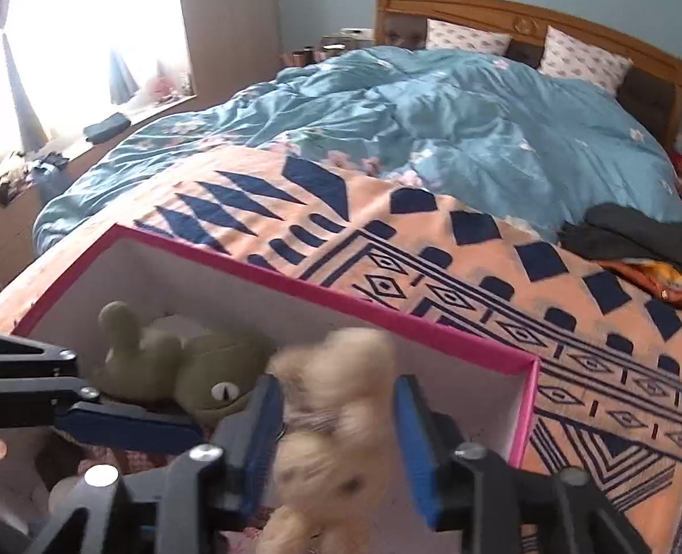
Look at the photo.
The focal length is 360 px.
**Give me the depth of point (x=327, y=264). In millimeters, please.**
Roughly 330 mm

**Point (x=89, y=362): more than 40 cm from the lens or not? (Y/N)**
N

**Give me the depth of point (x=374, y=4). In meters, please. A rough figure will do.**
Roughly 1.76 m

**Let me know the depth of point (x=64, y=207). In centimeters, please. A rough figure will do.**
Roughly 78 cm

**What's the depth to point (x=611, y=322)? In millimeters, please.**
Roughly 259 mm

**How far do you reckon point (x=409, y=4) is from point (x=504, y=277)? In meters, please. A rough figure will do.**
Roughly 2.04 m

